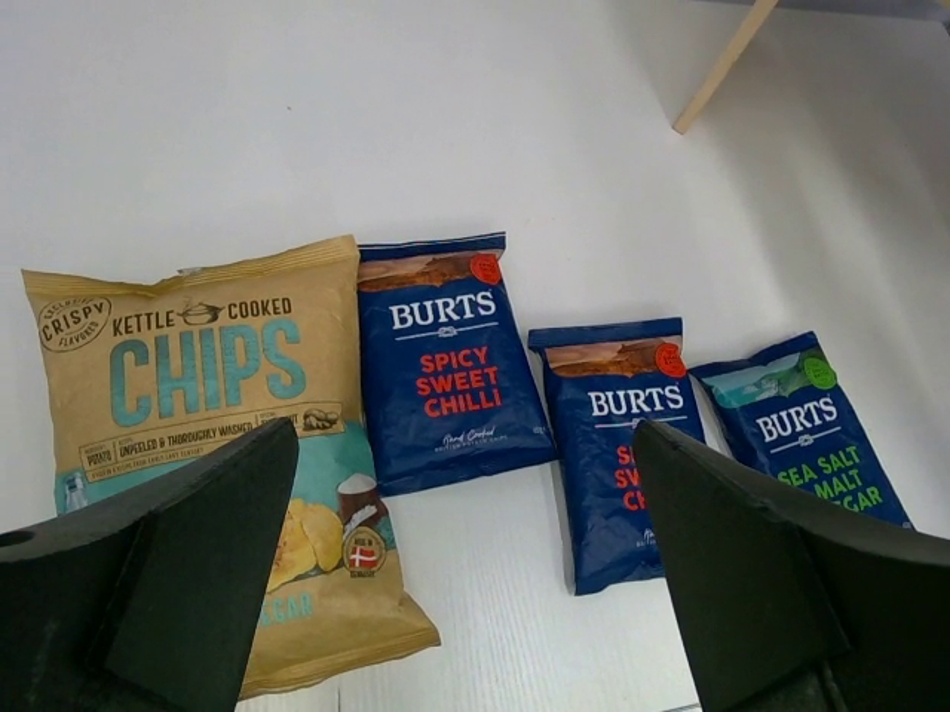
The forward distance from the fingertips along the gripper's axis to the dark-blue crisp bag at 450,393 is 17.2 centimeters.
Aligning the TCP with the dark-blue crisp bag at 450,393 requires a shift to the left.
